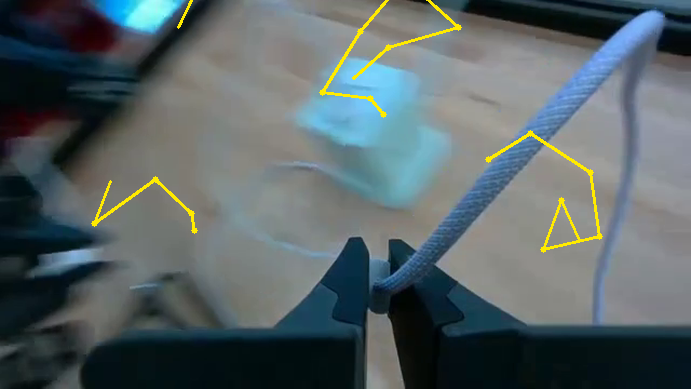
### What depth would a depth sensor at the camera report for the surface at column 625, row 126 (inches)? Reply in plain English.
The depth is 9.8 in.

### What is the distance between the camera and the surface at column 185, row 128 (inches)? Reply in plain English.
That's 18.5 in.

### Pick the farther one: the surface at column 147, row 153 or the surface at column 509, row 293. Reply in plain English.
Farther: the surface at column 147, row 153

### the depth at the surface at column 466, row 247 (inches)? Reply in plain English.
Approximately 10.2 in.

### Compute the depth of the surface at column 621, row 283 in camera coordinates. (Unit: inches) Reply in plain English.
Its depth is about 8.4 in.

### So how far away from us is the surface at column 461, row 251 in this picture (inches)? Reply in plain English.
Around 10.2 in.

